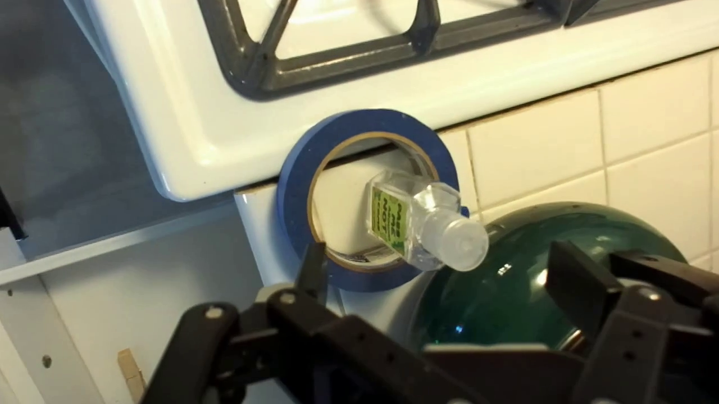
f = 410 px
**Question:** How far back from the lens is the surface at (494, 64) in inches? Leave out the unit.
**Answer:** 10.7

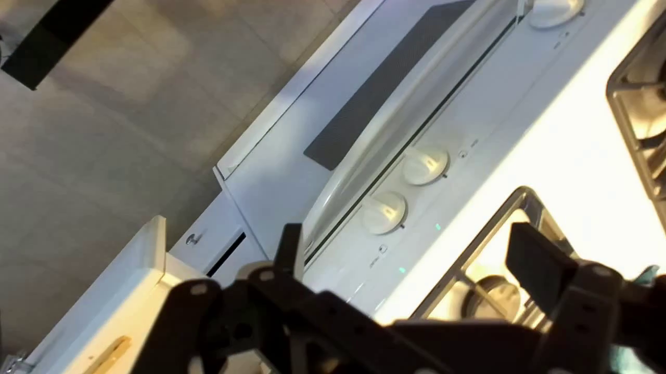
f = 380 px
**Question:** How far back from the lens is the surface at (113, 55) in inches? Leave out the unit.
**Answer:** 40.1

